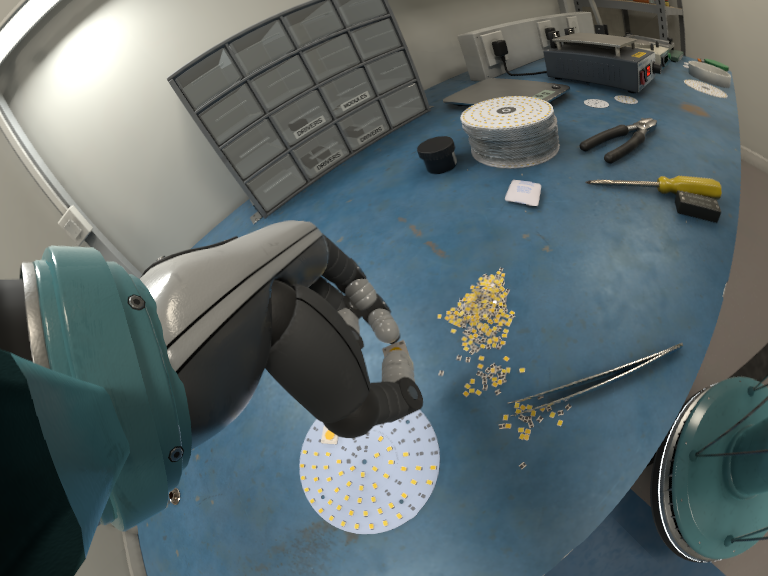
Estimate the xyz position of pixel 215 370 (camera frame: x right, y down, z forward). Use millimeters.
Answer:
(-36, 18, 56)

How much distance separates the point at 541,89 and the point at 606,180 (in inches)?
12.49

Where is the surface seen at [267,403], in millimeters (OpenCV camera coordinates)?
(-104, 103, 243)

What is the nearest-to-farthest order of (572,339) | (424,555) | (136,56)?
(424,555)
(572,339)
(136,56)

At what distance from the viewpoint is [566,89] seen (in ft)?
1.316

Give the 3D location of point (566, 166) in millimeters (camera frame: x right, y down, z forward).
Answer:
(216, -144, 294)

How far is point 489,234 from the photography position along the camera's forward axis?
27.2 centimetres

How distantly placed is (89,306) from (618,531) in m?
1.041

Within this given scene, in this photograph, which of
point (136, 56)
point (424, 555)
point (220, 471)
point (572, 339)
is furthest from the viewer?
point (136, 56)

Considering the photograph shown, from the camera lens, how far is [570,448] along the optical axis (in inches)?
5.46

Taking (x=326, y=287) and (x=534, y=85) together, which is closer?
(x=326, y=287)

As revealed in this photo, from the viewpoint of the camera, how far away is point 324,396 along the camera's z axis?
0.088m

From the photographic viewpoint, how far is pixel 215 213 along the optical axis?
1.936 feet

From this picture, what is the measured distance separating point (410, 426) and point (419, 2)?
0.920 m

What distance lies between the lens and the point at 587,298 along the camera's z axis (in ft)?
0.634

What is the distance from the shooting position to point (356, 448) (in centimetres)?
19.0

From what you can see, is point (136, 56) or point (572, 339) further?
point (136, 56)

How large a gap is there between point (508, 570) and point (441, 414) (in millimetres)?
113

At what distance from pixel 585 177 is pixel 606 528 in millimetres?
890

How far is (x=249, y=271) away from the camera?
75 millimetres

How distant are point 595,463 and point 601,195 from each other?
0.833 feet

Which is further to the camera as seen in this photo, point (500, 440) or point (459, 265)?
point (459, 265)

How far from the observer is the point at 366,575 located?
0.128 metres
